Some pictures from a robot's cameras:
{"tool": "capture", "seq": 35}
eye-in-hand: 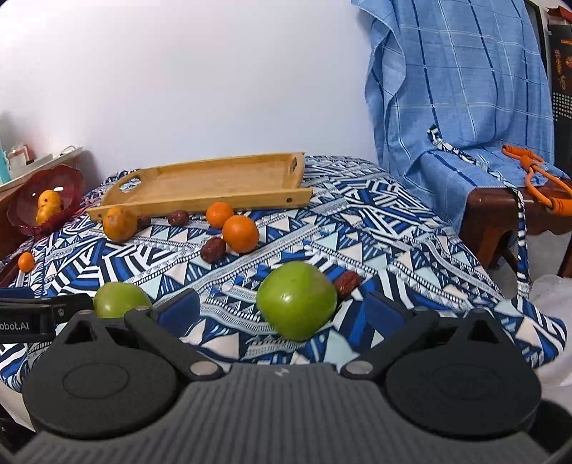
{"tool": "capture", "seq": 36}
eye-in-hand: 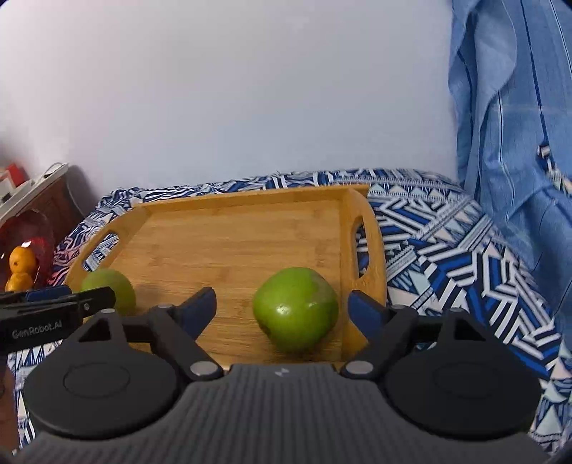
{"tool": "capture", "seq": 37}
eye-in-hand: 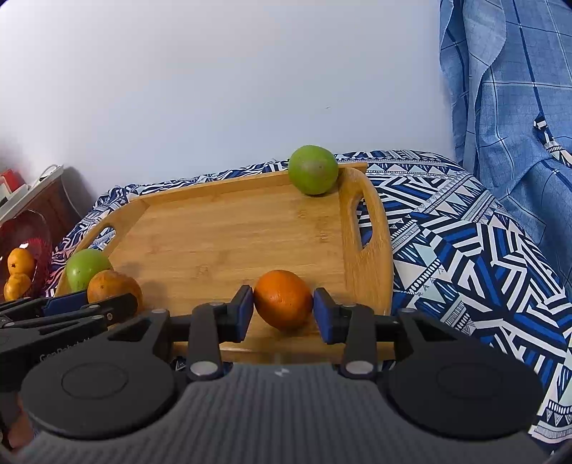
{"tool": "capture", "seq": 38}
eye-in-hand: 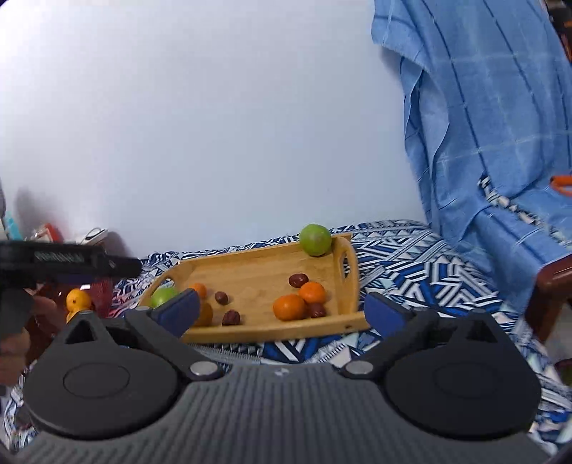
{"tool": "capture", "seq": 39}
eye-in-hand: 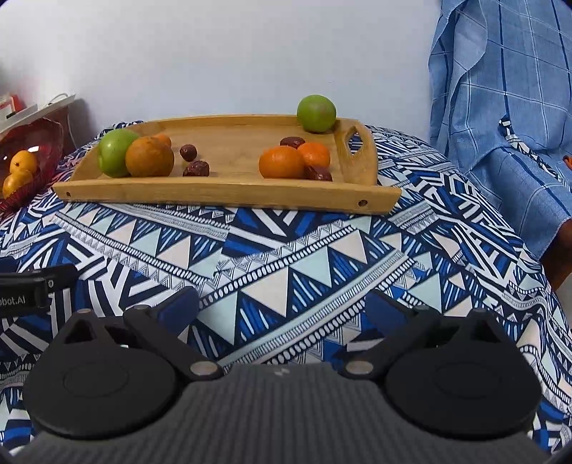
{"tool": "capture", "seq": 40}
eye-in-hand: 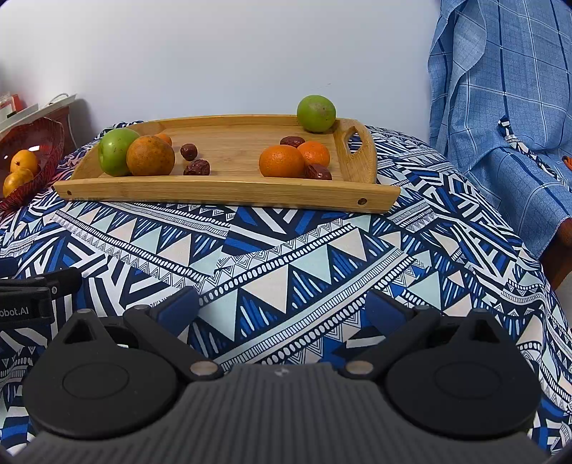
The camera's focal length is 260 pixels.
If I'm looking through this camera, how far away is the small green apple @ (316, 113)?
Approx. 35.6 cm

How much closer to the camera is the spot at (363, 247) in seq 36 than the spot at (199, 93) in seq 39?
28.0 cm

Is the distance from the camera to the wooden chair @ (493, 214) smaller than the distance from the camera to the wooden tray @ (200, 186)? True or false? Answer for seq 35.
True

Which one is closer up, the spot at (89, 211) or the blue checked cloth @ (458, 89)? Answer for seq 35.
The spot at (89, 211)

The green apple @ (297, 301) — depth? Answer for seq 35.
Approx. 16.9 cm

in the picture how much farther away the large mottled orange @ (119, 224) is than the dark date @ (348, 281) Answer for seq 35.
Approx. 8.6 cm

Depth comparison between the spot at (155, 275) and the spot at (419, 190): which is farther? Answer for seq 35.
The spot at (419, 190)

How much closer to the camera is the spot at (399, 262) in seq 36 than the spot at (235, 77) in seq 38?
33.2 cm

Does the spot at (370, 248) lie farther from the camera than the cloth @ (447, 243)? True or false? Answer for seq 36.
False

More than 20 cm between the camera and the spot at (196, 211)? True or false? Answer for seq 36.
True

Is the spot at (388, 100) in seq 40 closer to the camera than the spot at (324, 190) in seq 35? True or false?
False

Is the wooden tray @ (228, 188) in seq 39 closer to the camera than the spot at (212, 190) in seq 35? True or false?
True

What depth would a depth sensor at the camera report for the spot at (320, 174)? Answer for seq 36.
Approx. 47.2 cm

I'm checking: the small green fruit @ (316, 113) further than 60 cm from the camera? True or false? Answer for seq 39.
False

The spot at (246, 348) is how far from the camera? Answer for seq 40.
Approx. 13.2 cm

